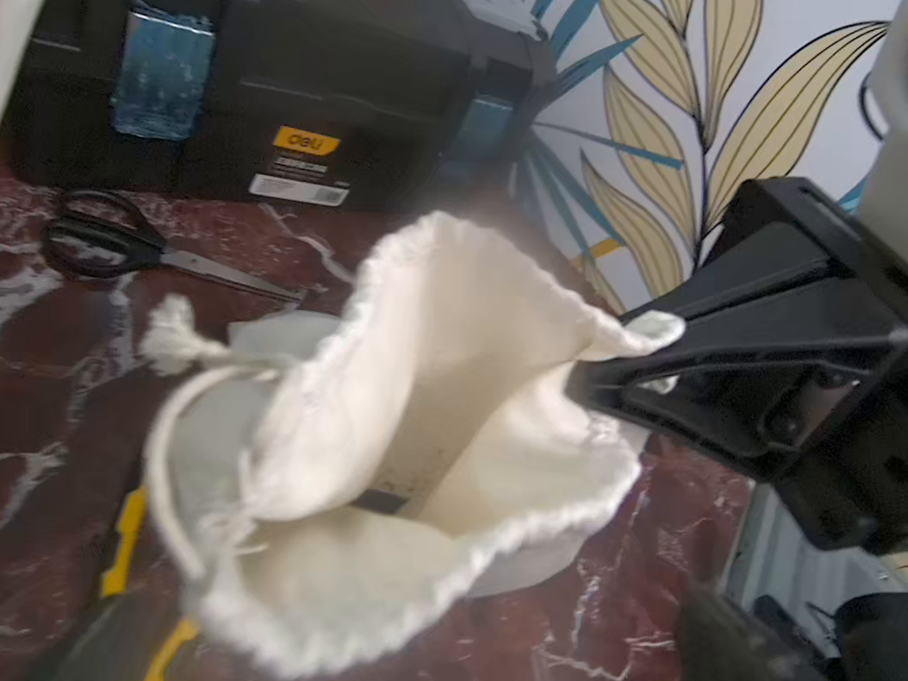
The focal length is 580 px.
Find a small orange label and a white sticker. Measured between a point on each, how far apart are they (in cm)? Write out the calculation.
Small orange label: pixel (299, 140), depth ~ 43.6 cm
White sticker: pixel (264, 186), depth ~ 46.3 cm
Offset across the image ~ 4.3 cm
Depth offset = 46.3 - 43.6 = 2.7 cm
Total distance = sqrt(offset across the image**2 + depth offset**2) = sqrt(4.3**2 + 2.7**2) = 5.1 cm
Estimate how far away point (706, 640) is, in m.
0.088
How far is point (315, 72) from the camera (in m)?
0.396
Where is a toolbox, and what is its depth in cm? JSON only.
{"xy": [247, 60], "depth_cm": 36.7}
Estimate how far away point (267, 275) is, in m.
0.441
